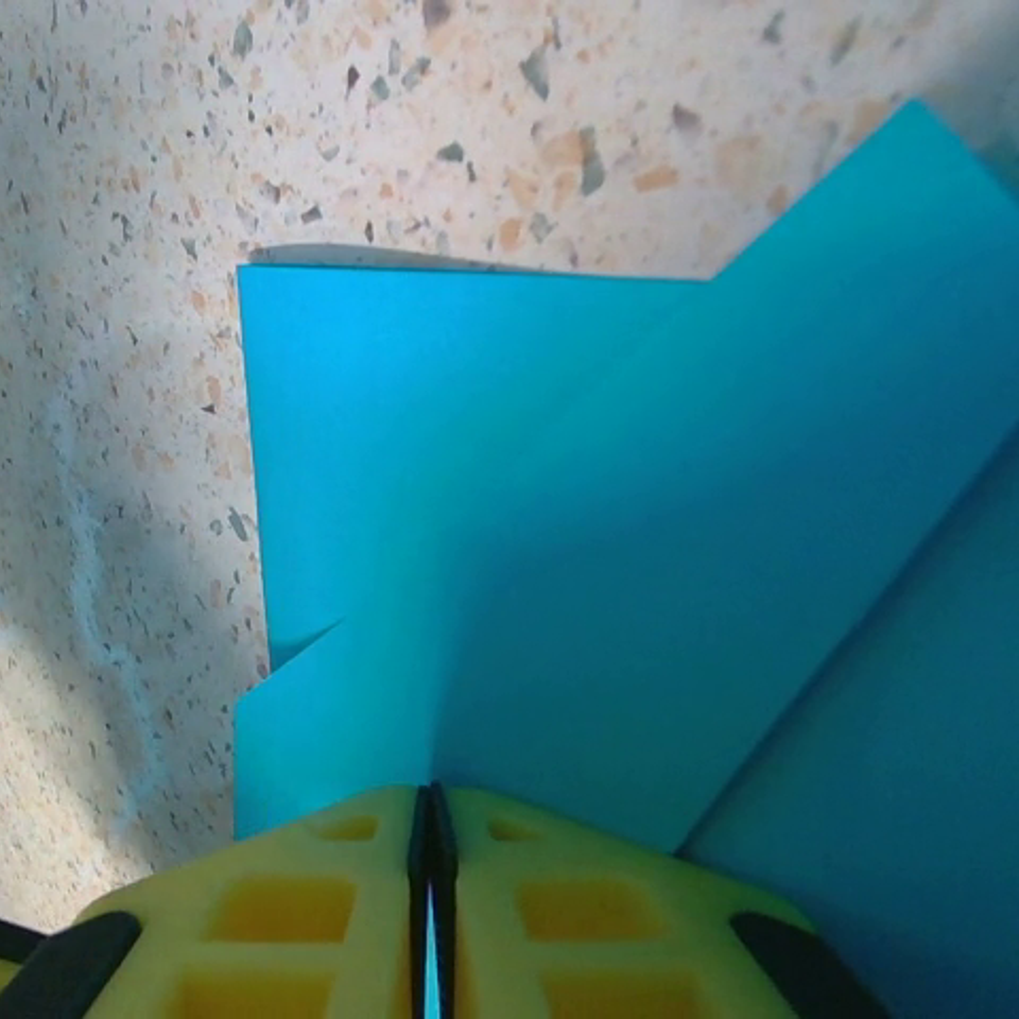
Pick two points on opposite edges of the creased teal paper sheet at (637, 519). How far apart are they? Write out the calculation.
Actual span: about 2.9 cm
Endpoints: (531, 427), (812, 672)
Span in the image = sqrt((812 - 531)^2 + (672 - 427)^2) = 373 px
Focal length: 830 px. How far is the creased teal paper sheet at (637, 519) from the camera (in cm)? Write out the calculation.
Distance from the camera = focal length * actual span / span in the image = 830 * 2.9 / 373 = 6.5 cm
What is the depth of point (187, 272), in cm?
10.8
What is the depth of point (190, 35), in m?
0.096
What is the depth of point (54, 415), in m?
0.151
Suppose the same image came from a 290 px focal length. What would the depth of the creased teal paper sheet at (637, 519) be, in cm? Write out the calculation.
Distance from the camera = focal length * actual span / span in the image = 290 * 2.9 / 373 = 2.3 cm
